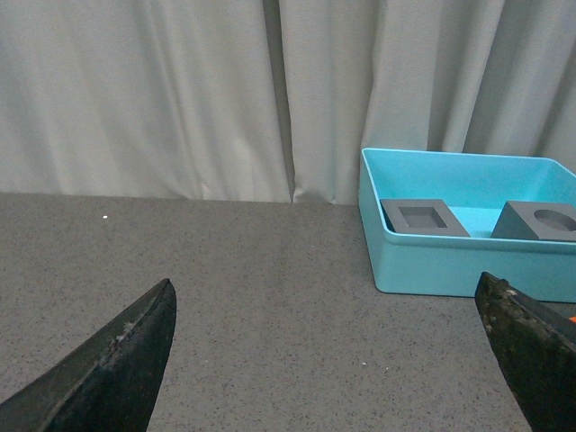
**Question:** Sideways distance, fingertips to the blue box located at (549, 270)? Tell me briefly.
**Answer:** 303 millimeters to the right or so.

